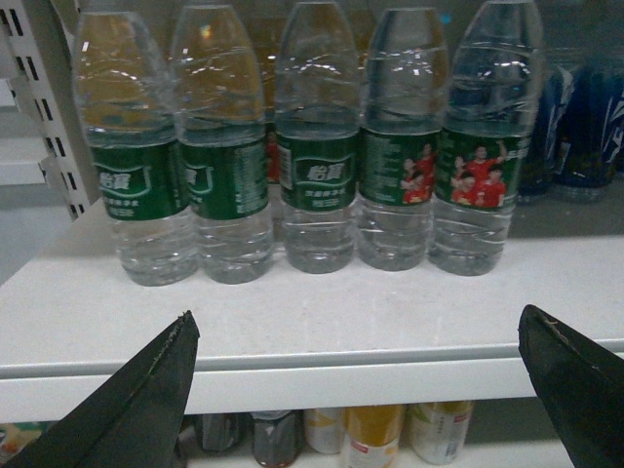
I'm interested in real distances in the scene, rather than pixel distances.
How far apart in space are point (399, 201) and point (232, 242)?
132mm

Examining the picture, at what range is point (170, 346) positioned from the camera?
8.2cm

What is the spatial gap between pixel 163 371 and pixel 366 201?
0.823 feet

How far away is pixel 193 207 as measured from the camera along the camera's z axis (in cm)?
29.1

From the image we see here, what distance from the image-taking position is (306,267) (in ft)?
1.09

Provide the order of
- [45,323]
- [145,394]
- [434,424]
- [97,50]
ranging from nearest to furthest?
[145,394] → [97,50] → [45,323] → [434,424]

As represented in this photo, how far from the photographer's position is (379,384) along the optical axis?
25.5 cm

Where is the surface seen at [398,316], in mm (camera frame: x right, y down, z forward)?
(54, 52, 286)

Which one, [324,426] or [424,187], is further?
[324,426]

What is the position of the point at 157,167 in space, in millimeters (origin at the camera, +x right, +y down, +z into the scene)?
(-117, -55, 274)

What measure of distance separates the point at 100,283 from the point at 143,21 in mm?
204

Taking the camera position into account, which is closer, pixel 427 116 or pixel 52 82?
pixel 427 116

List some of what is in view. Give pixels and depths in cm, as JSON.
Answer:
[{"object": "white shelf", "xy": [322, 323], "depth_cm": 28.0}]

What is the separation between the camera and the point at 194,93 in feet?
0.82

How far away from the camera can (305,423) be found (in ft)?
1.59

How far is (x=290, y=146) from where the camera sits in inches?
11.08

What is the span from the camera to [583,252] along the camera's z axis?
14.24 inches

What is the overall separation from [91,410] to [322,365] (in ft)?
0.66
